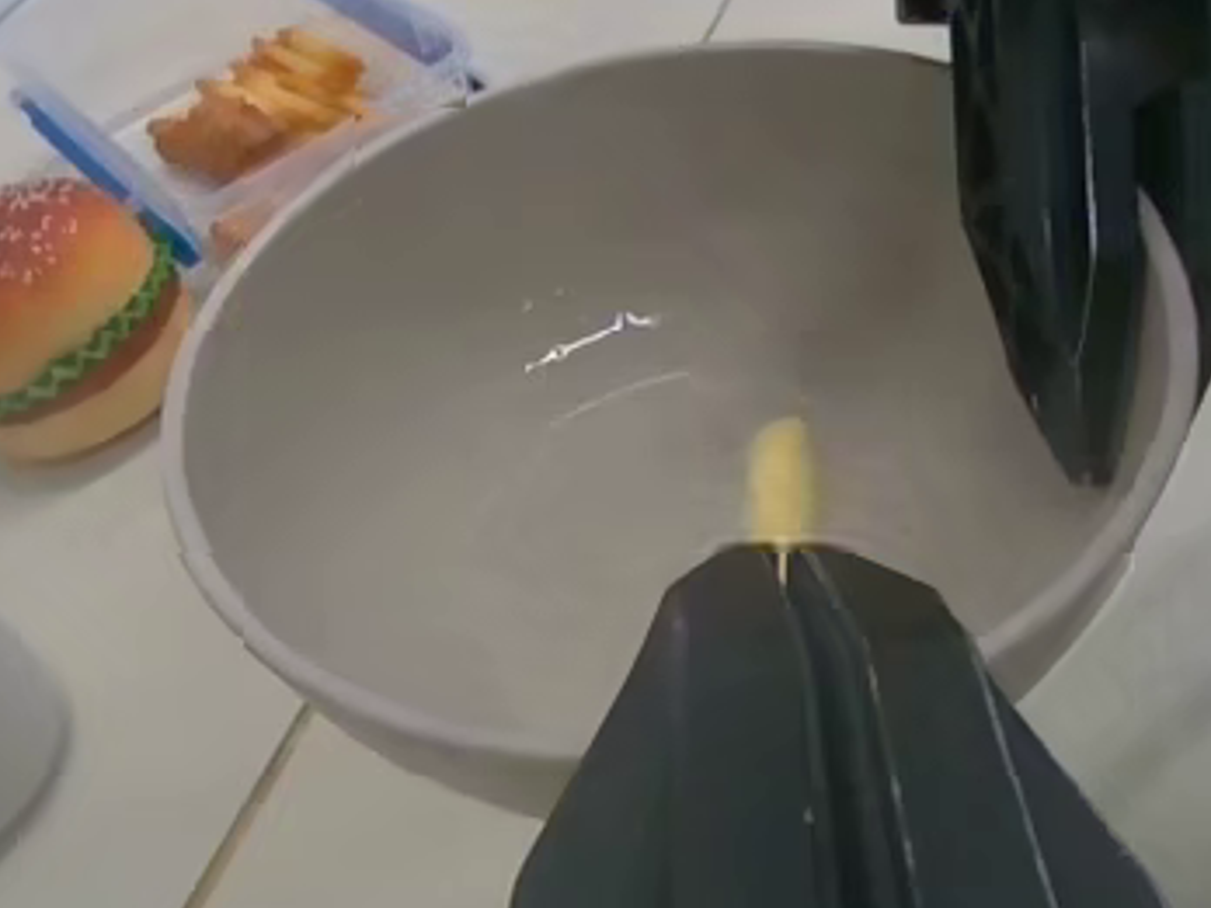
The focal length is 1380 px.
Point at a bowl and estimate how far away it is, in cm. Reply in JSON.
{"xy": [447, 499], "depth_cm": 20.3}
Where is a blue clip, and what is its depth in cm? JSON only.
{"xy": [374, 5], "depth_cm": 55.8}
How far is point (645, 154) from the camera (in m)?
0.213
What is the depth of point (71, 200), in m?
0.445
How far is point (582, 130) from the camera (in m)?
0.211
